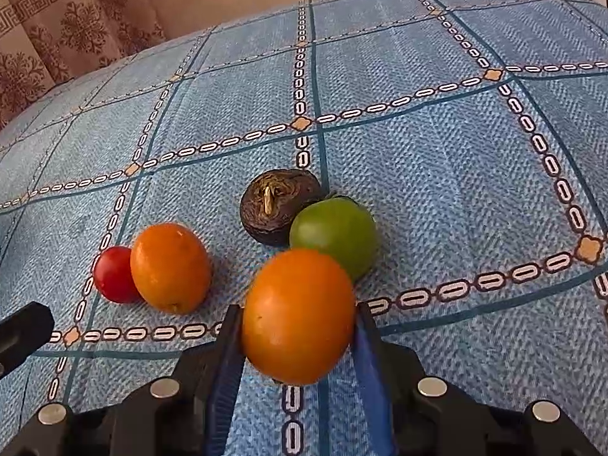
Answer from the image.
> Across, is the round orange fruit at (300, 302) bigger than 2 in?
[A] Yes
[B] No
B
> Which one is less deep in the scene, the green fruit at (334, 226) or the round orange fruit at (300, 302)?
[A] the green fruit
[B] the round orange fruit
B
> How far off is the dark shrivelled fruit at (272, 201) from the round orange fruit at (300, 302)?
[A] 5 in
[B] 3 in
B
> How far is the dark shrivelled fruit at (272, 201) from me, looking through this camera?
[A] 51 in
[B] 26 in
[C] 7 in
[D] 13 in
C
